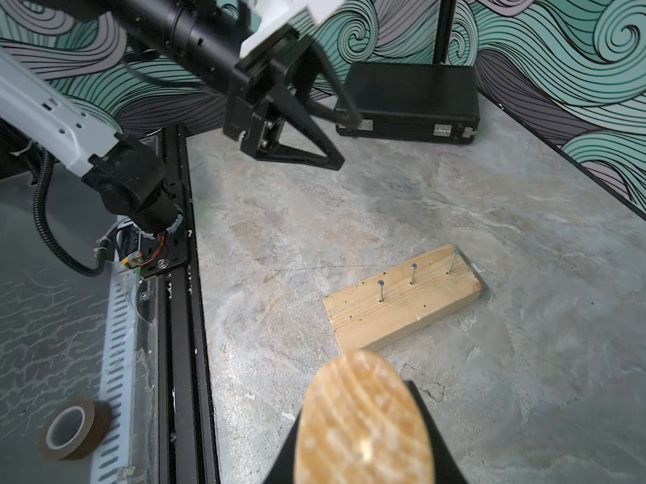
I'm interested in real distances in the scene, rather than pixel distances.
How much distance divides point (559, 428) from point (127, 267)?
2.089ft

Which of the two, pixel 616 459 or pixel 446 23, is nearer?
pixel 616 459

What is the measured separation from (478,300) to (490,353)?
71 mm

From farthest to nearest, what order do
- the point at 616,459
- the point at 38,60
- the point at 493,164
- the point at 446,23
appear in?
the point at 446,23 → the point at 38,60 → the point at 493,164 → the point at 616,459

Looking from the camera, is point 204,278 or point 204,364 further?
point 204,278

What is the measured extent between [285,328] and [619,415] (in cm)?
42.1

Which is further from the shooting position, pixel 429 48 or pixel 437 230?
pixel 429 48

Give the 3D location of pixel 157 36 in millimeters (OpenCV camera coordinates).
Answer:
(-134, -159, 250)

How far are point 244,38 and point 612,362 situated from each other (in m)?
0.54

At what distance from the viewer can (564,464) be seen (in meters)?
0.27

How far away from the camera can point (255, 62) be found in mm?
229

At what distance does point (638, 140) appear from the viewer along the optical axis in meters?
0.41

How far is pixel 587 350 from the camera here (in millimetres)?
326

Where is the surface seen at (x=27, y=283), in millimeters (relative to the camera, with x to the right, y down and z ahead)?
(-463, 62, 513)

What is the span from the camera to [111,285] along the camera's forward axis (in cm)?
48.7

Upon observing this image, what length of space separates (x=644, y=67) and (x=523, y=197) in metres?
0.25

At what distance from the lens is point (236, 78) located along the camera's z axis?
22.6 centimetres

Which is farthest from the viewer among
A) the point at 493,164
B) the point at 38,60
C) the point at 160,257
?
the point at 38,60

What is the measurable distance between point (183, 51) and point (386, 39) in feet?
2.13

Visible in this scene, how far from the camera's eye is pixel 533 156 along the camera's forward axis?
531 millimetres

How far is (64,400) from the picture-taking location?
397 mm

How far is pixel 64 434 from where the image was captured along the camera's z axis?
0.36 m

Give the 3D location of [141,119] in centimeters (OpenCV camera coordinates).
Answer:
(-41.1, -26.4, 70.3)
